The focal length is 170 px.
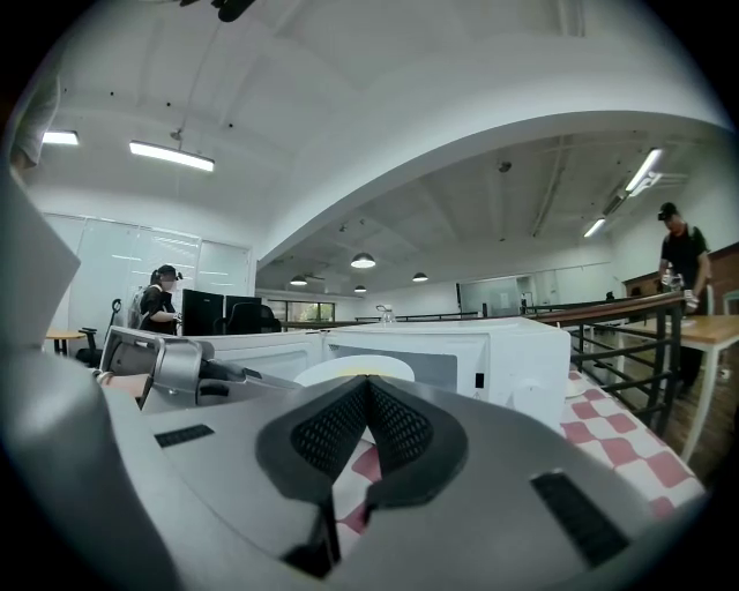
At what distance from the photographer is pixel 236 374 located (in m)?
0.123

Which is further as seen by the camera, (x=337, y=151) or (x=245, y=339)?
(x=337, y=151)

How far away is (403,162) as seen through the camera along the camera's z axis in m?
1.134

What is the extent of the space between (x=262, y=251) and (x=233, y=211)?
992mm

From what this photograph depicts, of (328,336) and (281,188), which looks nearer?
(328,336)

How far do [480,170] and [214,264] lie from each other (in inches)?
195.64

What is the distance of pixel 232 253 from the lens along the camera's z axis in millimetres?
2667

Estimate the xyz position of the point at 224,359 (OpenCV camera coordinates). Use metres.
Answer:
(-0.243, 0.110, 0.231)

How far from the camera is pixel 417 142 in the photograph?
1.075m

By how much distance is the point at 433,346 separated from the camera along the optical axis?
0.250 m

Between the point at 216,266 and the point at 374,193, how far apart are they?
9.607 ft

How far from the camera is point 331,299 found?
6390mm

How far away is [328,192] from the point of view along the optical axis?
5.717 ft

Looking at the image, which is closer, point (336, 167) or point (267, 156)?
point (336, 167)

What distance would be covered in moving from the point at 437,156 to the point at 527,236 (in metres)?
5.261

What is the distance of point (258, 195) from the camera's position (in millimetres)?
2978

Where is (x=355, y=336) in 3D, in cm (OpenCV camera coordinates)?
(-3.0, 8.6, 34.3)
